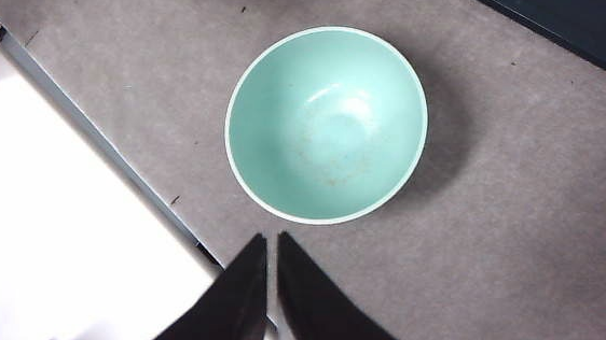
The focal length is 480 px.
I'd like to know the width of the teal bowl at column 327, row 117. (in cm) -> 11.7
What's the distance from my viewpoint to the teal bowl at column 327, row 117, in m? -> 0.337
